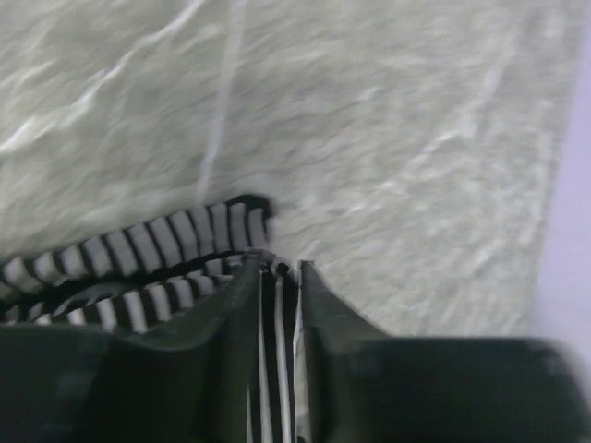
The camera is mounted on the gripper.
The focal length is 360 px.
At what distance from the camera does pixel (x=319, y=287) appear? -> It's 0.110 m away.
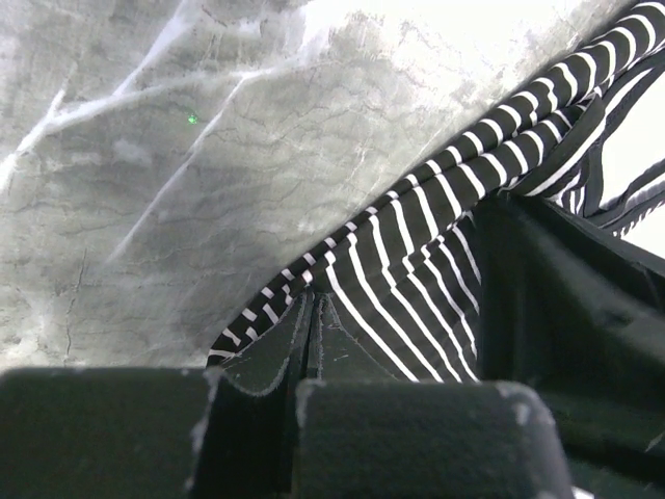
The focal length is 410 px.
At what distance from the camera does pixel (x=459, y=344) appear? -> It's 0.215 m away.
